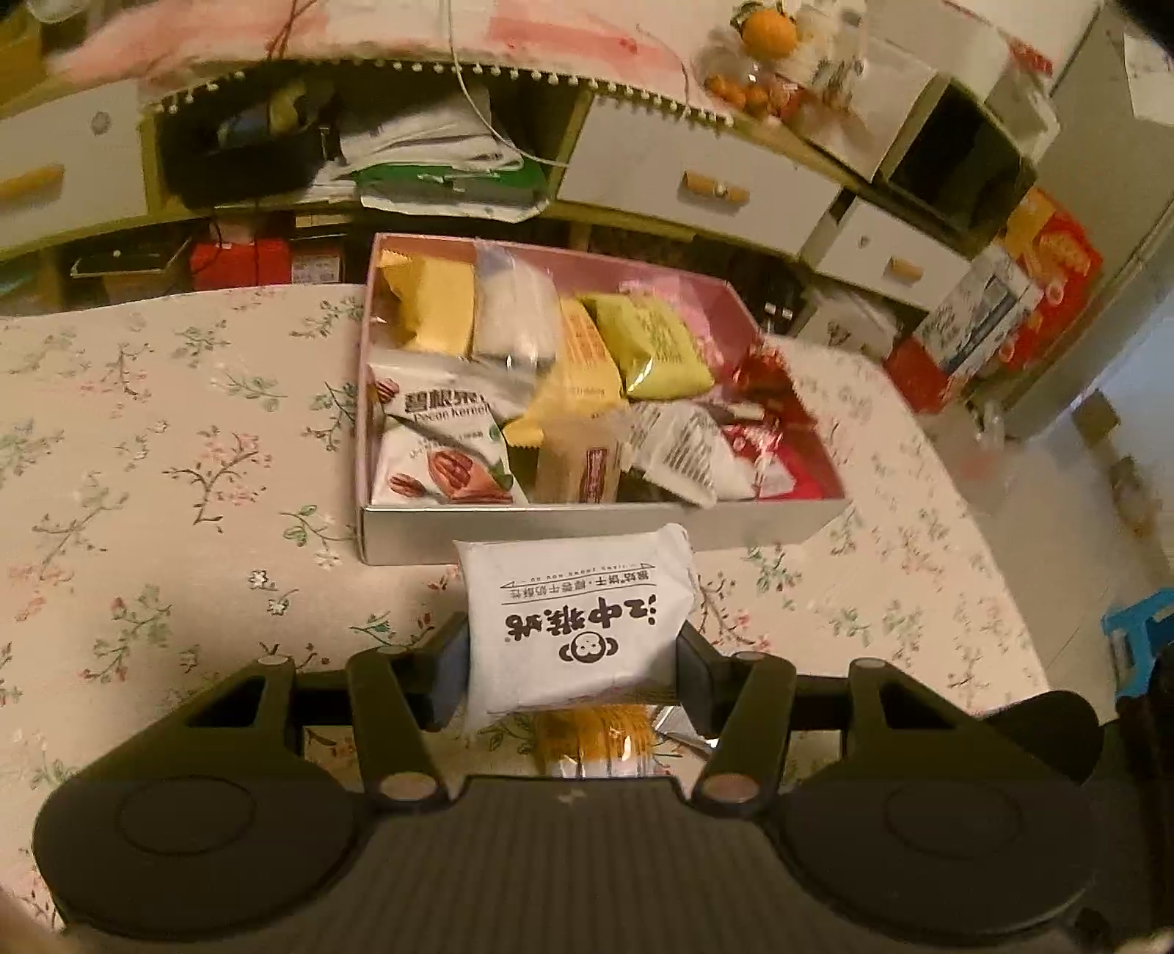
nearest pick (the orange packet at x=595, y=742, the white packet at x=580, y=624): The white packet.
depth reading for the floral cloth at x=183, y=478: 0.211m.
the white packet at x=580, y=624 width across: 0.058m.
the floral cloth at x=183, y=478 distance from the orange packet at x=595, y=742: 0.218m.
